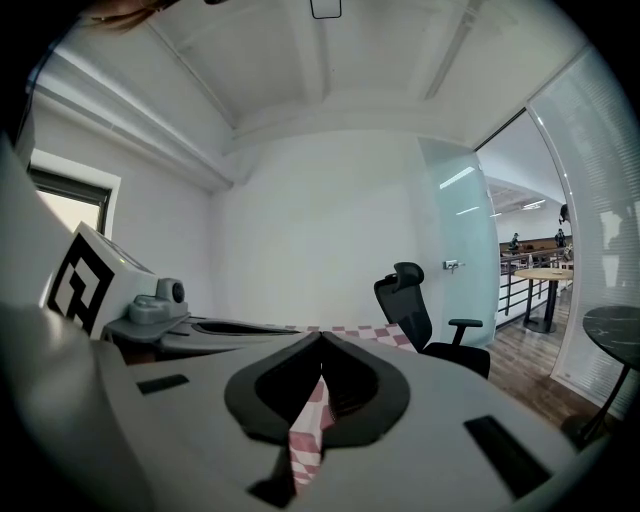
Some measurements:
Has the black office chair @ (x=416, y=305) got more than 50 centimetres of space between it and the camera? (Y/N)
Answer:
Y
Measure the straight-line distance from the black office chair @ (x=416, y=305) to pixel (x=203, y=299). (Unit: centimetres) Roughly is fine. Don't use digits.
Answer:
One hundred ninety-four centimetres
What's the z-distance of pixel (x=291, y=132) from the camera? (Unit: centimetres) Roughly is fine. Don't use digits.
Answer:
One hundred forty-seven centimetres
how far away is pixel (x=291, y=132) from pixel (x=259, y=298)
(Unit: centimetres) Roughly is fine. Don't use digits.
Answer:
One hundred eighty-nine centimetres
